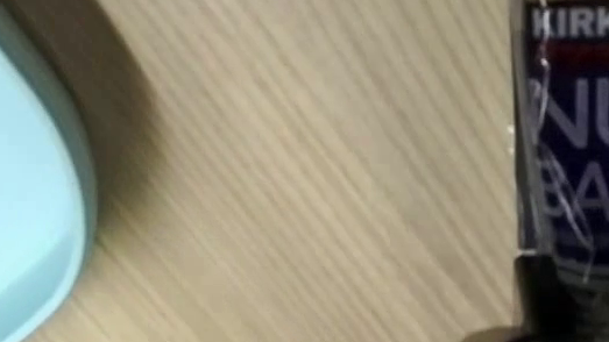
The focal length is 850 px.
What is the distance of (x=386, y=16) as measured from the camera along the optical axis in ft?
0.808

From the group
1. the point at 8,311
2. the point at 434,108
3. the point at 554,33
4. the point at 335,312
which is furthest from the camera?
the point at 8,311

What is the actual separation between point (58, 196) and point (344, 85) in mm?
109

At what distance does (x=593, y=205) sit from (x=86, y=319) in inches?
9.12

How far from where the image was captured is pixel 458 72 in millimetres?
245

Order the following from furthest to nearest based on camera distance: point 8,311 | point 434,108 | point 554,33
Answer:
point 8,311 > point 434,108 > point 554,33

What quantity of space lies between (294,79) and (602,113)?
0.457ft

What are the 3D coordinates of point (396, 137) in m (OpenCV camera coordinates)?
(0.028, -0.010, 0.259)

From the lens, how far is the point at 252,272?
0.970 ft

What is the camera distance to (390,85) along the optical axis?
0.253 meters

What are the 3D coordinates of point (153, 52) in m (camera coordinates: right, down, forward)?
(-0.045, -0.035, 0.274)

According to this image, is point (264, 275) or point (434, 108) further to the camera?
point (264, 275)

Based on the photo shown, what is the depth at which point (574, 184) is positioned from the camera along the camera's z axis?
0.140 m

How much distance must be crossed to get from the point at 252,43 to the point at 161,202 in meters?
0.067

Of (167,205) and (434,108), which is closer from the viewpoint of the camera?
(434,108)

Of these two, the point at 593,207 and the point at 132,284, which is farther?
the point at 132,284

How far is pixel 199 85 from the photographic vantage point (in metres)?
0.274

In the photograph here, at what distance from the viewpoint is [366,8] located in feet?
0.811

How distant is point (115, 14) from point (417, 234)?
0.369 feet

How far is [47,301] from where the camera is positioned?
0.300m

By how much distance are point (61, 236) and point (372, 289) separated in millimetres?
108

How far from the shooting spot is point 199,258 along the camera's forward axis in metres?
0.300

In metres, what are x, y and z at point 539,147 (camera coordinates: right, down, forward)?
(0.040, -0.004, 0.142)
